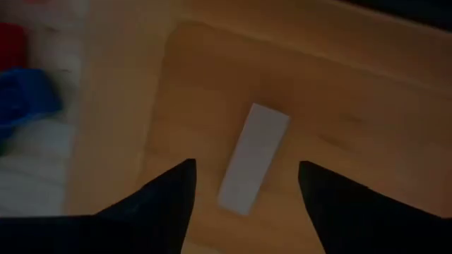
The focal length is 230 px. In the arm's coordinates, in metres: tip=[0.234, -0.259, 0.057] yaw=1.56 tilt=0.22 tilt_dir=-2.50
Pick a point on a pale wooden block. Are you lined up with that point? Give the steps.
Pale wooden block: at (267, 122)
Where the gripper would land: (253, 144)
Error right in the picture: about 0.008 m
Error up in the picture: about 0.015 m
Picture right, in the arm's axes = (cos(yaw), sin(yaw)) = (cos(1.56), sin(1.56)) = (0.011, 1.000)
Picture up, in the arm's axes = (-sin(yaw), cos(yaw)) = (-1.000, 0.011)
Move = error right * picture right + error up * picture up = 0.008 * (0.011, 1.000) + 0.015 * (-1.000, 0.011) = (-0.015, 0.008) m
New position = tip + move = (0.234, -0.259) + (-0.015, 0.008) = (0.219, -0.251) m
Distance to move = sqrt((-0.015)^2 + 0.008^2) = 0.017 m
Lined up (within 0.02 m)? 0.017 < 0.02, so yes
